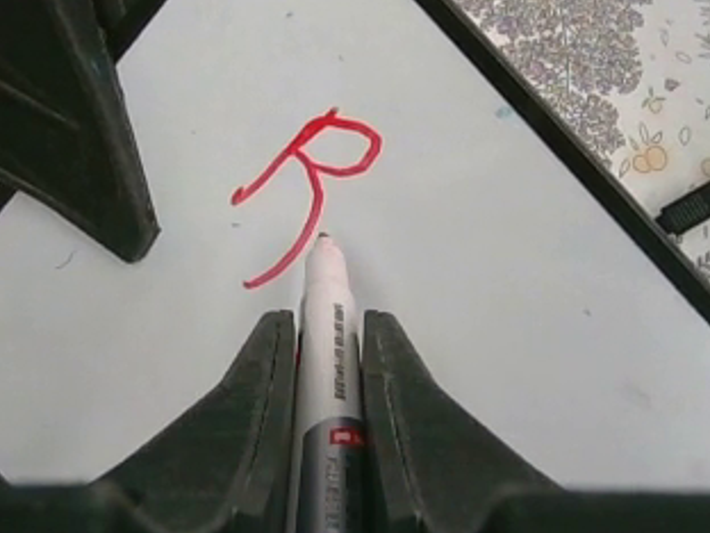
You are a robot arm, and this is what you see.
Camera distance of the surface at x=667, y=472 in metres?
0.206
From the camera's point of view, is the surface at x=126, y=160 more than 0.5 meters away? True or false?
false
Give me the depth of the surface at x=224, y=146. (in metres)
0.218
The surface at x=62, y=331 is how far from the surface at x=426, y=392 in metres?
0.170
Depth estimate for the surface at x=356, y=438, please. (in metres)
0.113
